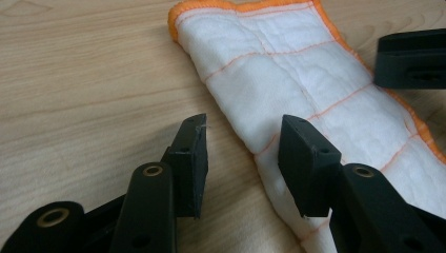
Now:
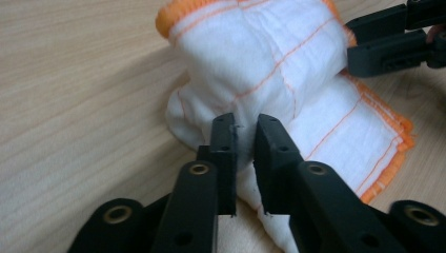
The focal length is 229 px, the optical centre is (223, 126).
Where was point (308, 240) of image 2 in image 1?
on the gripper
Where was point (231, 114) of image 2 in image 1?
moved
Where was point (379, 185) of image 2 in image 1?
out of view
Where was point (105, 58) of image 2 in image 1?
[244, 201]
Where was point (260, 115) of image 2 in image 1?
moved
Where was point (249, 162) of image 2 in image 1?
moved
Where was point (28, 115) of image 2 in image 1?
out of view
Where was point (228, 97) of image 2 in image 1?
moved
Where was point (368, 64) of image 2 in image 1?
moved
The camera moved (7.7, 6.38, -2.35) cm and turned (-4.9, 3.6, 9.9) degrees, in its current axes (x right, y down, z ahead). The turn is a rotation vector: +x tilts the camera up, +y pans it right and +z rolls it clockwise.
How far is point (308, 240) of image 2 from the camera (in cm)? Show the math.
Same point in image 1: it moves with the camera, so can't triangulate
Depth by eye ≈ 6.1 cm
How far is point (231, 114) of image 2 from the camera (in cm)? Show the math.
Same point in image 1: it moved, so can't triangulate
Depth by eye ≈ 9.6 cm
